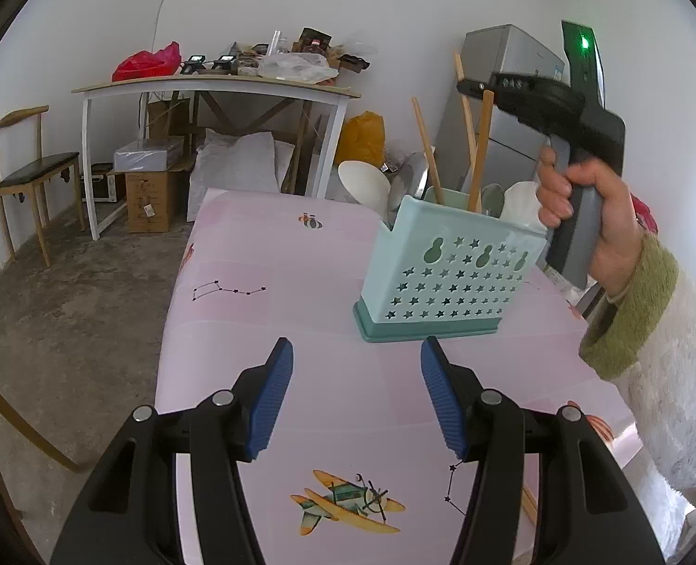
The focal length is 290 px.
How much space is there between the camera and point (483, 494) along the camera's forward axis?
4.3 cm

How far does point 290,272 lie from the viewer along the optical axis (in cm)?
33.0

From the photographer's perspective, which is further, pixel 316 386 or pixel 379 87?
pixel 379 87

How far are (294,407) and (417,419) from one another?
98 mm

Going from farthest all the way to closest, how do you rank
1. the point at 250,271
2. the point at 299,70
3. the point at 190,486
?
the point at 299,70 → the point at 250,271 → the point at 190,486

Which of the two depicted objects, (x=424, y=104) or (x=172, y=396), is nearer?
(x=172, y=396)

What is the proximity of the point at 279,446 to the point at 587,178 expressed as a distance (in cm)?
28.5

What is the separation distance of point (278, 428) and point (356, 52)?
208.6 centimetres

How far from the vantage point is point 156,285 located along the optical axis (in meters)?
0.890

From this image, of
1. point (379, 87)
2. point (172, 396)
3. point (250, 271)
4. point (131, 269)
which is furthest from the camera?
point (379, 87)

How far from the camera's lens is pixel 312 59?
2.627 feet

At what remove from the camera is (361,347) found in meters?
0.261

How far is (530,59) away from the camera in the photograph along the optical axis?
1.156 meters

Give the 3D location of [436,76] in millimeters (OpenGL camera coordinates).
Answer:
(678, 1601, -1724)

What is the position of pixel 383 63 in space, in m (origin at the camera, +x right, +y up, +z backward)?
(0.245, 1.615, -1.648)

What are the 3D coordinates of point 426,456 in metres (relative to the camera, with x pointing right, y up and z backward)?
(0.057, -0.131, -0.180)

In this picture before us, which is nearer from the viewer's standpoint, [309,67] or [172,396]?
[172,396]

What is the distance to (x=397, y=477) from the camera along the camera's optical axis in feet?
0.537

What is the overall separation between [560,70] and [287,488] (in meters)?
2.482

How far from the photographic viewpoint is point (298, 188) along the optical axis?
5.604 feet

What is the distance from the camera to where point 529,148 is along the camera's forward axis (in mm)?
1563

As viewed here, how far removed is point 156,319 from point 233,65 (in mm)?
1099

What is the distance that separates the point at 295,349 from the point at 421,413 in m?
0.120
